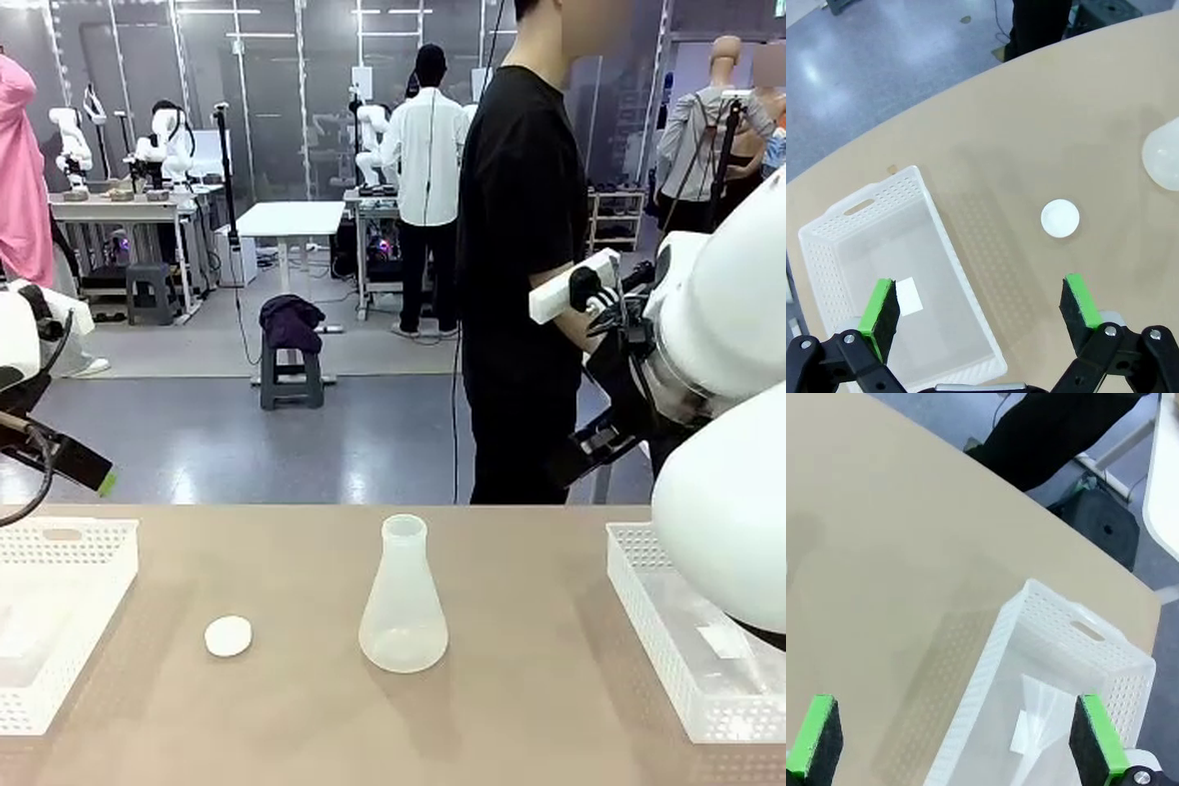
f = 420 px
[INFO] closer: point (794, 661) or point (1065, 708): point (794, 661)
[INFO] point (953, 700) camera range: 45.3 cm
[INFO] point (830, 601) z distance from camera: 42.4 cm
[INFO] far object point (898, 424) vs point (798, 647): point (898, 424)
